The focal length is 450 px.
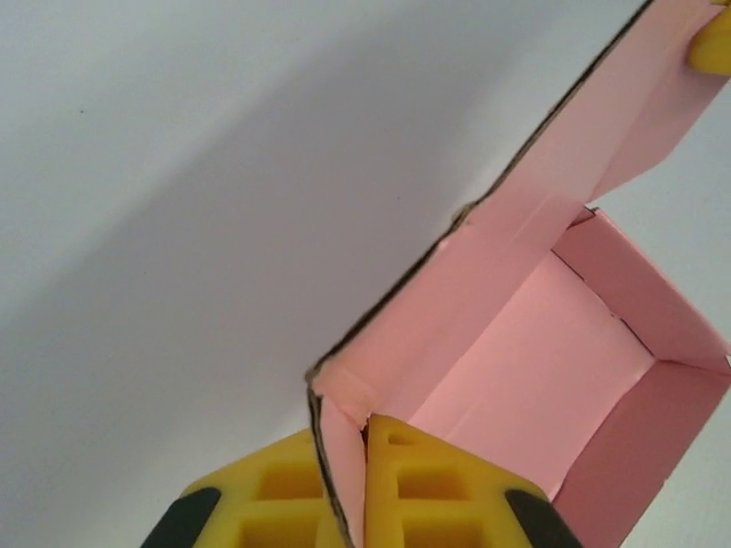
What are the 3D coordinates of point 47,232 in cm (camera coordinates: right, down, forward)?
(-18.8, -2.5, 26.5)

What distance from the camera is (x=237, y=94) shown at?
1.083ft

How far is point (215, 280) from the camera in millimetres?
268

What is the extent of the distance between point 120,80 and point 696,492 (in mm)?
454

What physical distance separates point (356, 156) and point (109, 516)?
256 millimetres

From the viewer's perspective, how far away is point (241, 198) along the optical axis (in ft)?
0.966

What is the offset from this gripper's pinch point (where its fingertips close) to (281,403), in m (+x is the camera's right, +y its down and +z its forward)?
(-0.046, 0.036, 0.151)

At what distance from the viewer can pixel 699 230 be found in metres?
0.333

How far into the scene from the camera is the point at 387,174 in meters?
0.319

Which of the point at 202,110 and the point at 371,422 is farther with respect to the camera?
the point at 202,110

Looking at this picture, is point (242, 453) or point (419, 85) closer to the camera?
point (242, 453)

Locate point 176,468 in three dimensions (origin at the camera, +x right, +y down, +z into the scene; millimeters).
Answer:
(-93, 98, 224)

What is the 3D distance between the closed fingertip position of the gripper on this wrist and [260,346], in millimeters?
173

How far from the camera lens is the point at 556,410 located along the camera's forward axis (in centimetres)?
25.1

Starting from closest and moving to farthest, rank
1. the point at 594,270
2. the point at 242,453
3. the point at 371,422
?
1. the point at 371,422
2. the point at 242,453
3. the point at 594,270

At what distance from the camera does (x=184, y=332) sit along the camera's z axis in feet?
0.828

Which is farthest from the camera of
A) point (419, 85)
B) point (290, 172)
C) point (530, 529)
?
point (419, 85)

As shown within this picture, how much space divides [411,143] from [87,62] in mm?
244

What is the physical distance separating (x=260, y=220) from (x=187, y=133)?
0.286 ft

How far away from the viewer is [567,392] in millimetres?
256

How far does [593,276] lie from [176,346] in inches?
9.62

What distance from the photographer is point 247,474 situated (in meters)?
0.067

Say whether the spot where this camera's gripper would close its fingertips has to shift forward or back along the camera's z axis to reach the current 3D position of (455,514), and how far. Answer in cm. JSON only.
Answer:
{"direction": "back", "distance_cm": 3.4}

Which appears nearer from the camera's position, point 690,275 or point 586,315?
point 586,315

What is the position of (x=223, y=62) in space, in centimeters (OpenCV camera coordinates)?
(-10.6, -16.3, 34.2)

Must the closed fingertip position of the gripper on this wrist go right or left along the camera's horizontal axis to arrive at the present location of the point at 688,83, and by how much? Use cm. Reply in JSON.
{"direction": "right", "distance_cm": 11.5}

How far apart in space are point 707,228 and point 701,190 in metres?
0.037
